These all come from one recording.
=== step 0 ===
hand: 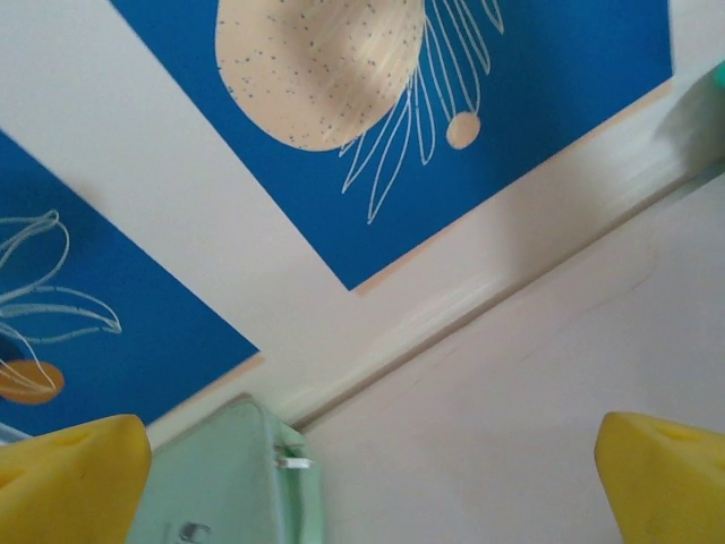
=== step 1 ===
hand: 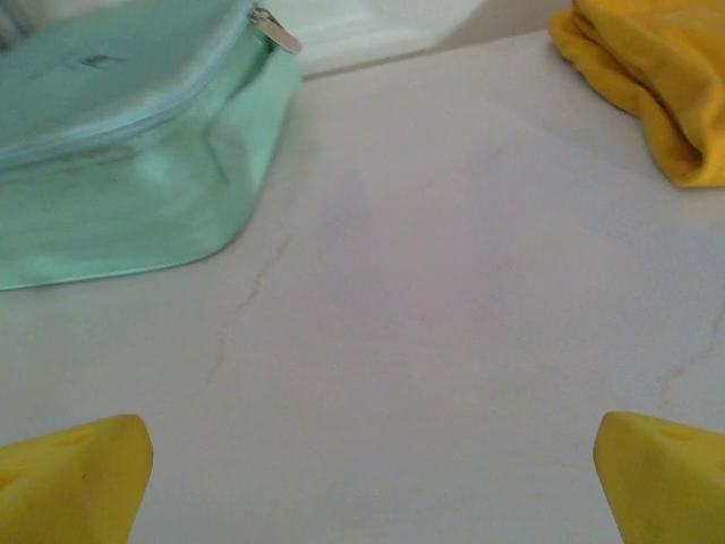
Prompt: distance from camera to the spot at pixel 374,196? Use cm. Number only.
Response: 26.8

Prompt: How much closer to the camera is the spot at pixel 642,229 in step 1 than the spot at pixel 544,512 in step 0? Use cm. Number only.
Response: 17.3

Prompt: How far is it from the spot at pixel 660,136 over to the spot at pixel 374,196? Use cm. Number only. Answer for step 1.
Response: 15.9

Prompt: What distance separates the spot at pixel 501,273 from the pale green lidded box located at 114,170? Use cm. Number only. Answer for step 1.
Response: 19.1

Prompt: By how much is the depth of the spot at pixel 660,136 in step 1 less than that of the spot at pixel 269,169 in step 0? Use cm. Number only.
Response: 16.1

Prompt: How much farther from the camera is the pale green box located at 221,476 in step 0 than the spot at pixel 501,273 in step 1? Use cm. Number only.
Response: 26.3

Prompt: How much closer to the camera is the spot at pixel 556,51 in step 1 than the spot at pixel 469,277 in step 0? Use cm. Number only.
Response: 18.5

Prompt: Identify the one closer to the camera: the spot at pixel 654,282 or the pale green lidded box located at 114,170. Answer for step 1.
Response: spot at pixel 654,282

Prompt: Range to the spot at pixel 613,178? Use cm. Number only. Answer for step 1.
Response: 23.4

